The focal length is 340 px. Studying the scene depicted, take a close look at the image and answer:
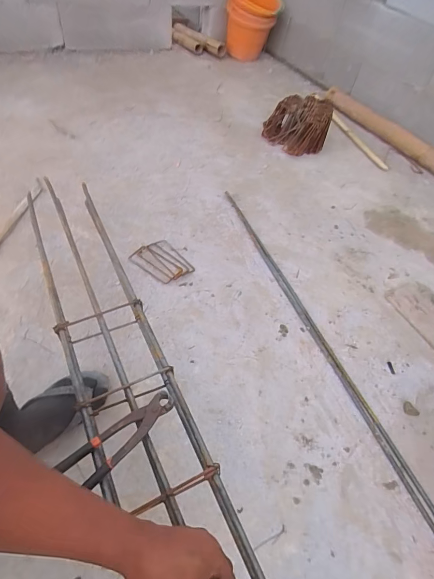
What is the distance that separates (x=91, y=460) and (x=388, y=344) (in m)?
0.771

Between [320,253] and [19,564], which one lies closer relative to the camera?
[19,564]

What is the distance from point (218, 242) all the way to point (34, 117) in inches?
47.09

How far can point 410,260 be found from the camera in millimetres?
1114

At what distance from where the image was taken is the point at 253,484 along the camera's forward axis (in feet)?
2.154

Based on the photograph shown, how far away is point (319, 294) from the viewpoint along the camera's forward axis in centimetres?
97.6

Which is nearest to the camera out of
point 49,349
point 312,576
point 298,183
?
point 312,576

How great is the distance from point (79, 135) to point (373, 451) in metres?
1.579

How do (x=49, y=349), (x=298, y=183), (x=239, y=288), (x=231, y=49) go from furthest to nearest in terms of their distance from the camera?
1. (x=231, y=49)
2. (x=298, y=183)
3. (x=239, y=288)
4. (x=49, y=349)

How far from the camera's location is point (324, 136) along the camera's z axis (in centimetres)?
145.7

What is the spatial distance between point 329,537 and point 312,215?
38.18 inches

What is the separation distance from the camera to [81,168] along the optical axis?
4.533 ft

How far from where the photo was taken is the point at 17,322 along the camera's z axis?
85.2 centimetres

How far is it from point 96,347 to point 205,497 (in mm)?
384

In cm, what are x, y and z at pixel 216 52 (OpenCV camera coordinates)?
(-0.5, -170.7, 242.1)

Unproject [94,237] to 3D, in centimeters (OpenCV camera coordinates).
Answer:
(-40.5, -17.2, 111.2)

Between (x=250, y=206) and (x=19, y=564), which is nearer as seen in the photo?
(x=19, y=564)

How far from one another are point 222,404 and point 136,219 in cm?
74.3

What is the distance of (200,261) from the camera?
103.0 cm

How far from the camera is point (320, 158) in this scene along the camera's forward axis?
4.797 feet

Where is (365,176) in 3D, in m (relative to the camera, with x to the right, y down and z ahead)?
(0.580, -0.440, 1.312)

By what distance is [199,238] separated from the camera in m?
1.116

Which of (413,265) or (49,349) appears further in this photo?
(413,265)
